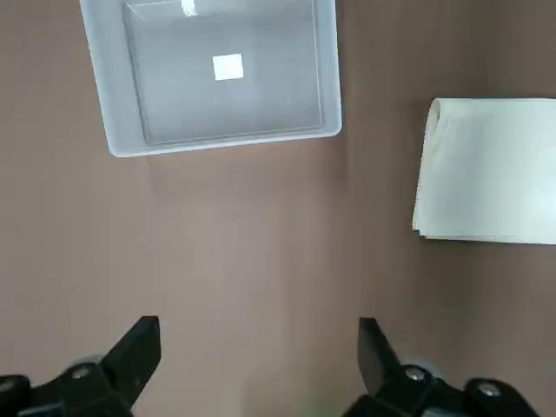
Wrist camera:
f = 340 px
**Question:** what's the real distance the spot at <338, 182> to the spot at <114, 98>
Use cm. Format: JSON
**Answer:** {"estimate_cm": 36.9}

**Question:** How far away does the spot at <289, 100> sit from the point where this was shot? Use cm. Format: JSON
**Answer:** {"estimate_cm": 55.1}

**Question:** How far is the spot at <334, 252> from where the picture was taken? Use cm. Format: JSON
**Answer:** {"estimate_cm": 59.5}

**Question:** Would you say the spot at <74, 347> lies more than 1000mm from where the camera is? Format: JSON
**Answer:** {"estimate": false}

